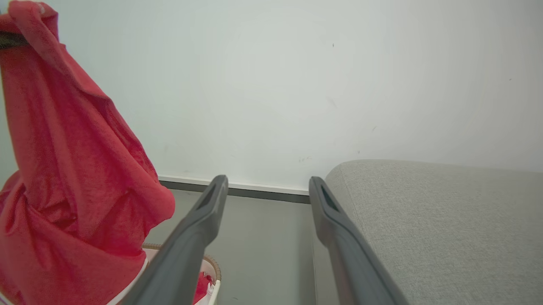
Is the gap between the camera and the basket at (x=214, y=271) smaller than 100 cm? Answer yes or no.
yes

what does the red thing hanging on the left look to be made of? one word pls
Fabric

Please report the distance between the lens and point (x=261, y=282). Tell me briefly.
About 57.7 cm.

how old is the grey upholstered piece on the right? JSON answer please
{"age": null, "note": "can't tell from a photo"}

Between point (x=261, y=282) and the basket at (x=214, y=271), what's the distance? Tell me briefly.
The distance is about 18.9 cm.

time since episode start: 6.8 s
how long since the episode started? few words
6.8 s

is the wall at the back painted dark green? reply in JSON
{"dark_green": false, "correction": "the wall is white"}

